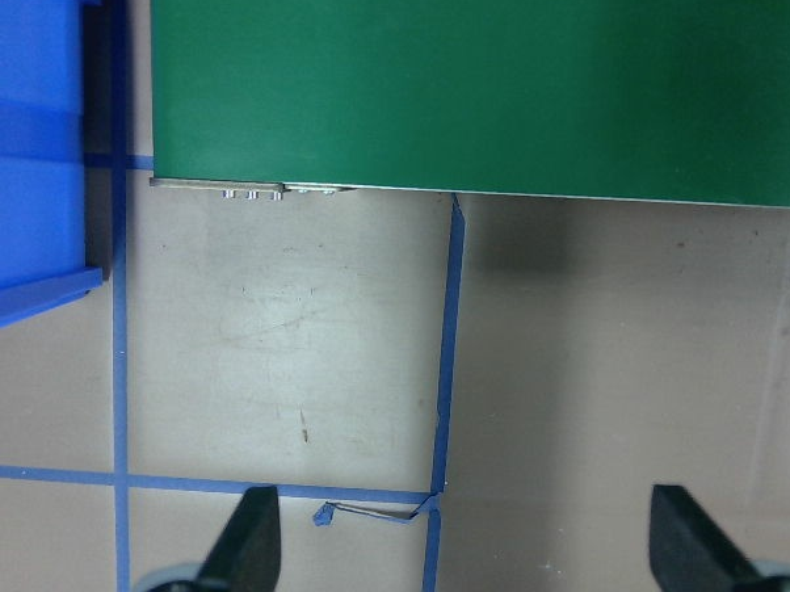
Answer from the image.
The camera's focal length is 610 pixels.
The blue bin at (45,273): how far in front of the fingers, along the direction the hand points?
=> 8.9 inches
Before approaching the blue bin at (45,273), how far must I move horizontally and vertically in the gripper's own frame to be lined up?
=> left: 9.9 inches; up: 1.4 inches
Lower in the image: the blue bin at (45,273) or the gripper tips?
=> the gripper tips
